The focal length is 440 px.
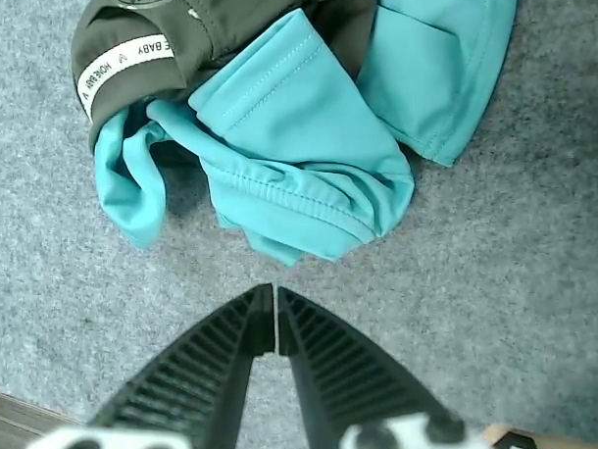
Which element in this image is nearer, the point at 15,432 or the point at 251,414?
the point at 251,414

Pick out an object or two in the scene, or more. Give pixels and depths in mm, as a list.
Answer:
- dark olive shirt [202, 24]: 191 mm
- crumpled teal shirt [300, 162]: 219 mm

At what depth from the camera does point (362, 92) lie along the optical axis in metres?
0.23

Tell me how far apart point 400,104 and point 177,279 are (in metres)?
0.18

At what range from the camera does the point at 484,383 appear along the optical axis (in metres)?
0.25

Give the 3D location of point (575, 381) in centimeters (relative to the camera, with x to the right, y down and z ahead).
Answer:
(15.1, 8.6, 24.3)

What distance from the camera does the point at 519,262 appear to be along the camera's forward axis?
0.24 m

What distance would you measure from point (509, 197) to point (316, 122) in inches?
4.57

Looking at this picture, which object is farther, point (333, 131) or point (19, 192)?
point (19, 192)

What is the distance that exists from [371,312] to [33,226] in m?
0.24

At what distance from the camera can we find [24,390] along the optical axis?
1.093 feet

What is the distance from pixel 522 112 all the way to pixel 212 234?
0.632 ft

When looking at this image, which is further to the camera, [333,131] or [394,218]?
[394,218]

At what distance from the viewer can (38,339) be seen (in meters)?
0.33

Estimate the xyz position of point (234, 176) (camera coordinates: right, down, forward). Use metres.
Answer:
(-0.031, -0.023, 0.213)

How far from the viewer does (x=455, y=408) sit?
0.26 m

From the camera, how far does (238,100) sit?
20.1 cm

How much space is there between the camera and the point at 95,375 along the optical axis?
31.7 centimetres
